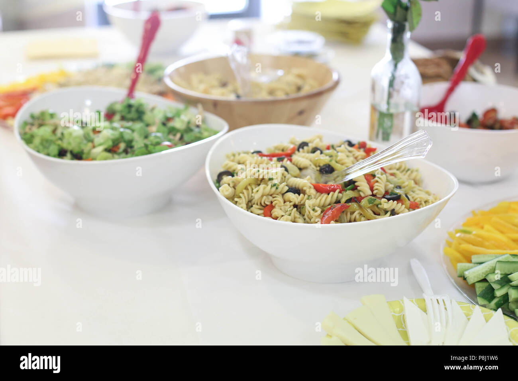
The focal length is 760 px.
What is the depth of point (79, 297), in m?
0.965
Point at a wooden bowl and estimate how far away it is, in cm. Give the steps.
Pixel: (255, 105)
Edges: (165, 82), (328, 96)
Span in the image = √((328 - 165)² + (96 - 82)²) = 164 px
True span ≈ 26.8 cm
Depth = focal length · true span / span in the image = 760 · 26.8 / 164 = 124.2 cm
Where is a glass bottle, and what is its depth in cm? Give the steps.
Pixel: (394, 89)
Edges: (390, 143), (400, 22)
Span in the image = √((400 - 390)² + (143 - 22)²) = 121 px
True span ≈ 18.5 cm
Depth = focal length · true span / span in the image = 760 · 18.5 / 121 = 116.2 cm
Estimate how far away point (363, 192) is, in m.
0.967
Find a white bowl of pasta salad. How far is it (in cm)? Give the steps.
Pixel: (315, 207)
Edges: (207, 176), (433, 220)
Span in the image = √((433 - 207)² + (220 - 176)²) = 230 px
True span ≈ 29.4 cm
Depth = focal length · true span / span in the image = 760 · 29.4 / 230 = 97.1 cm
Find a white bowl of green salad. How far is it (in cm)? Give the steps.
Pixel: (115, 146)
Edges: (16, 136), (205, 154)
Span in the image = √((205 - 16)² + (154 - 136)²) = 190 px
True span ≈ 27.9 cm
Depth = focal length · true span / span in the image = 760 · 27.9 / 190 = 111.6 cm
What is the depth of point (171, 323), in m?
0.923
